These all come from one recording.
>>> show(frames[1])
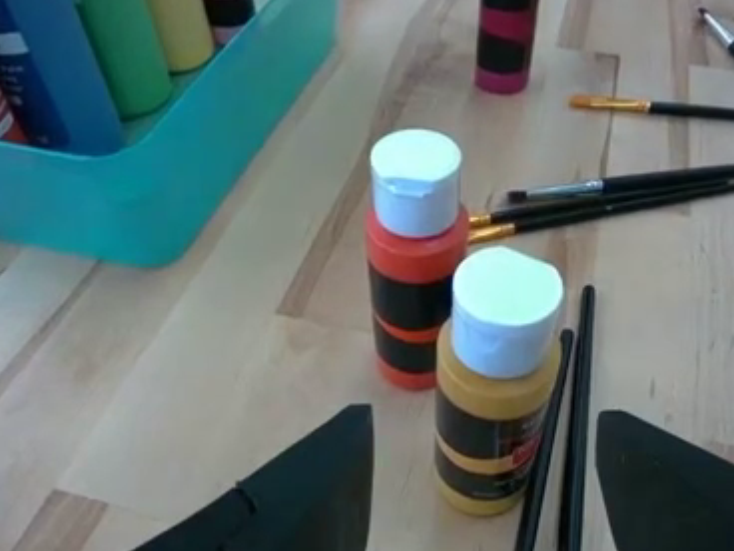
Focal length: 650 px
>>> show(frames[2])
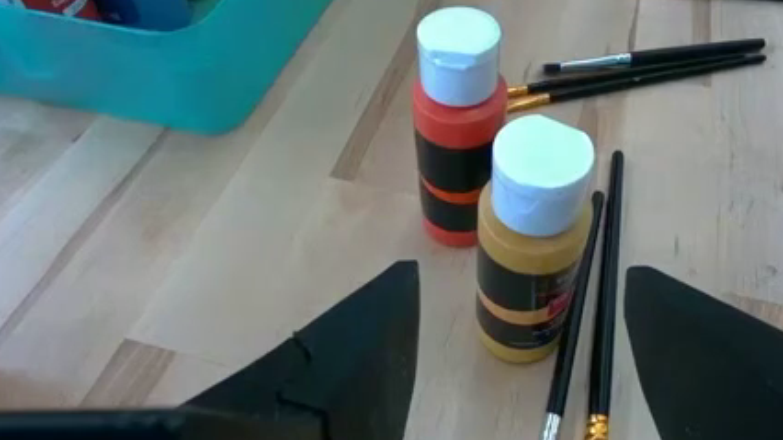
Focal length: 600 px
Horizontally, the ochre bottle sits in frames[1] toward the right.
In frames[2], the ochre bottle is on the right.
